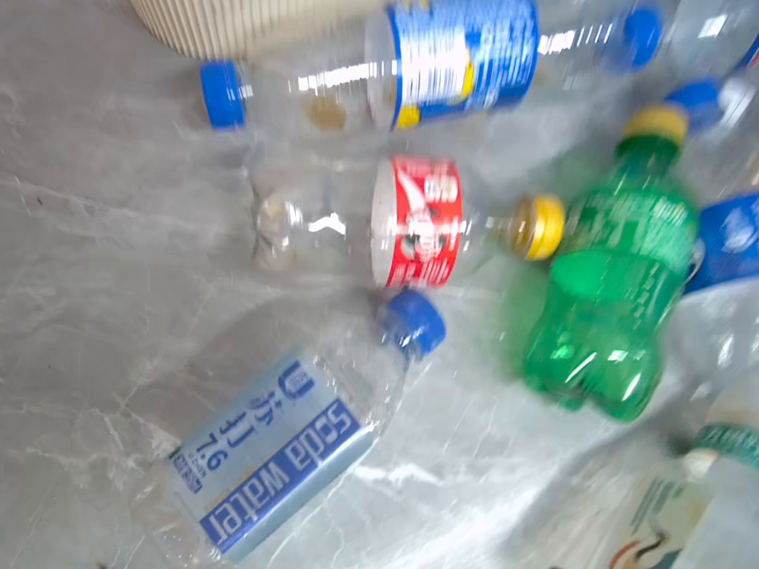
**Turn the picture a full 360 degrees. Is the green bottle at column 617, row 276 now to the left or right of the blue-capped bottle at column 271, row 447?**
right

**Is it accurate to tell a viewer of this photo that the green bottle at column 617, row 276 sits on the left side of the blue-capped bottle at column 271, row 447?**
no

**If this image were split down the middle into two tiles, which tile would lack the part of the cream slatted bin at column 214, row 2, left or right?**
right

